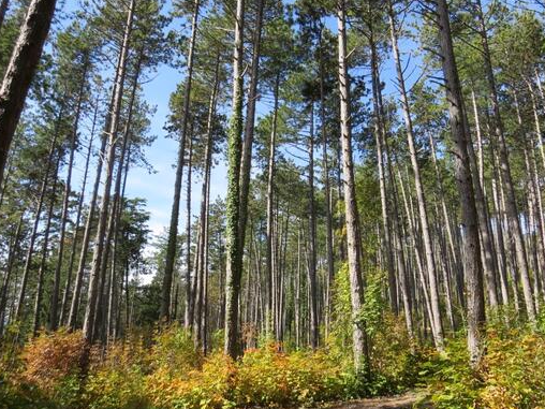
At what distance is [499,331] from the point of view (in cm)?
546

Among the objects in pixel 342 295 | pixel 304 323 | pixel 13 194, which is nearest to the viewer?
pixel 342 295

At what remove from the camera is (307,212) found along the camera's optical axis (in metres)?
28.2

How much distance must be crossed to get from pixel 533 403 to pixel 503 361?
630mm

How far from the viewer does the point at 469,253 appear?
614cm

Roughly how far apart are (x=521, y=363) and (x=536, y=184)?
2017 centimetres

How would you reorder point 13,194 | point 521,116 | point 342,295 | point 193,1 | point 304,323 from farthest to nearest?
point 304,323, point 13,194, point 521,116, point 193,1, point 342,295

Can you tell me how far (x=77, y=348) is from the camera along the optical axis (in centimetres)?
1039

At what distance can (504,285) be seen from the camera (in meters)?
16.5

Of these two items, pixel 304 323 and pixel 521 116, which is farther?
pixel 304 323

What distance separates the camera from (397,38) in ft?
49.0

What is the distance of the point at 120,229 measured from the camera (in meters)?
30.7

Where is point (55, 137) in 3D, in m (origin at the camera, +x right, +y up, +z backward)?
(-11.28, 3.46, -20.40)

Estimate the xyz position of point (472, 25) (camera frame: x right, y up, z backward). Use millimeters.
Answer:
(7679, 6869, -14761)

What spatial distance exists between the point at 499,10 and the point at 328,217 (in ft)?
34.9

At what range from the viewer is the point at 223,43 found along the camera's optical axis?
15.8 m

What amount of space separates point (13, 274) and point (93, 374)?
3295 cm

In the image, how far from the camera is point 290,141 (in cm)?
2138

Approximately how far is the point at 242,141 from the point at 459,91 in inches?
226

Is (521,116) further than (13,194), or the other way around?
(13,194)

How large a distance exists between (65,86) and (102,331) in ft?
51.7

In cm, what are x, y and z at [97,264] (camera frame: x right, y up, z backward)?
(-517, -177, -1159)

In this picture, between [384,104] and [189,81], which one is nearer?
[189,81]
